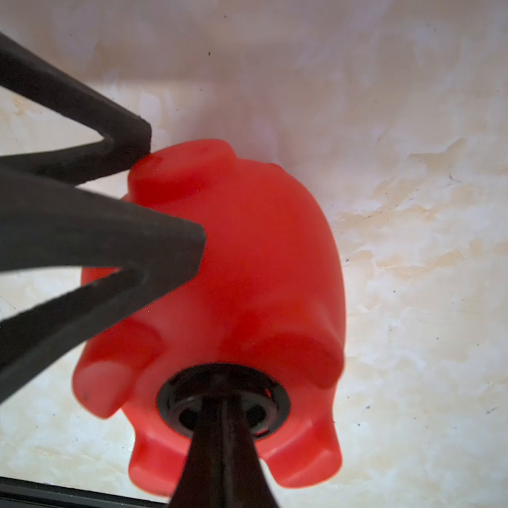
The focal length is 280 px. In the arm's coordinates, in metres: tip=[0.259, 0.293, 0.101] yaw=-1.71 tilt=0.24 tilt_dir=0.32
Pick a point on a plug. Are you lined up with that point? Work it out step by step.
Plug: at (174, 396)
Where the gripper would land: (239, 290)
Gap right in the image ~ -0.015 m
Gap up in the image ~ 0.008 m, after correcting for the viewing angle (in raw pixels, the point is below the landing spot)
Image right, in the arm's axes = (cos(yaw), sin(yaw)) = (cos(-1.71), sin(-1.71)) = (-0.139, -0.990)
Image up, in the arm's axes = (-sin(yaw), cos(yaw)) = (0.990, -0.139)
Move = gap right * image right + gap up * image up = -0.015 * (-0.139, -0.990) + 0.008 * (0.990, -0.139) = (0.010, 0.014) m
Goal = tip + move = (0.259, 0.293) + (0.010, 0.014) = (0.269, 0.307) m
Distance to move = sqrt(0.010**2 + 0.014**2) = 0.017 m
Lined up (within 0.02 m)? 0.017 < 0.02, so yes
